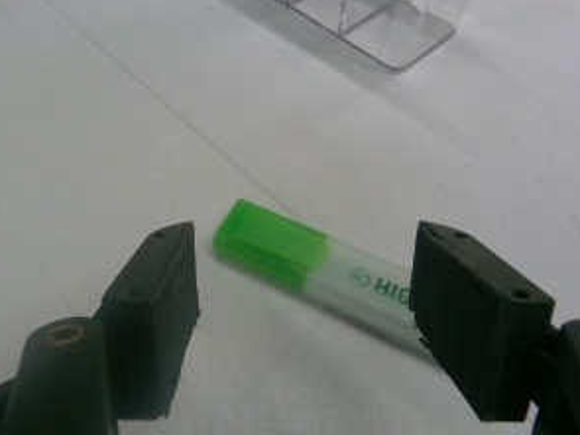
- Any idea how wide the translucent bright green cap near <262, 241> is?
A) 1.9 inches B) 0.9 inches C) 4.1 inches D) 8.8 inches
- B)
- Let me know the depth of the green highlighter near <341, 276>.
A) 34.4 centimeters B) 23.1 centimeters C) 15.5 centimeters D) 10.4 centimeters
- C)
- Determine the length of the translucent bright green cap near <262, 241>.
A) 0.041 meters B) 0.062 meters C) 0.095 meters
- A)
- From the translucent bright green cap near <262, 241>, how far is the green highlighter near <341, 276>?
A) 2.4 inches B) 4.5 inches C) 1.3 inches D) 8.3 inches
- C)
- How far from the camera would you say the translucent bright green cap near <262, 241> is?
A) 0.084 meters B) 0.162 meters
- B)
